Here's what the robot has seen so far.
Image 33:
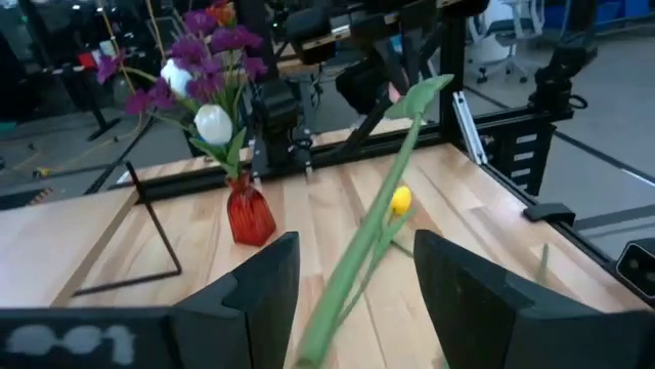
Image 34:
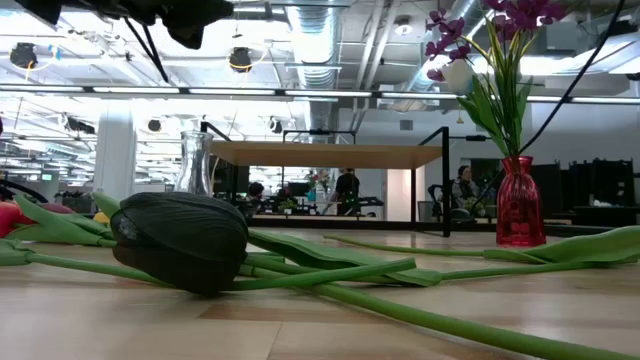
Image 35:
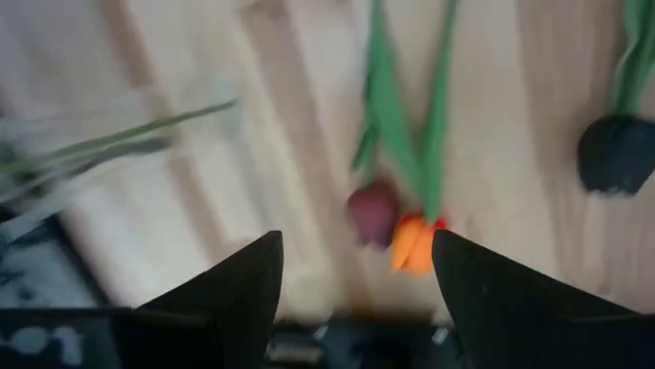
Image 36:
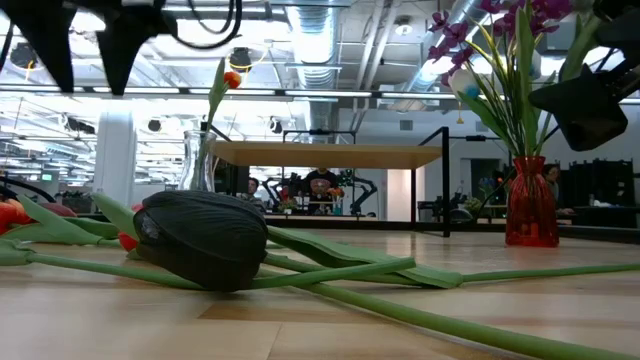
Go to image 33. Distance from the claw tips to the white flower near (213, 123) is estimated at 29.2 centimeters.
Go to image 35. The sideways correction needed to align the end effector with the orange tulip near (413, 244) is 4.9 centimeters right.
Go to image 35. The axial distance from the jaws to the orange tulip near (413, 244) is 11.1 centimeters.
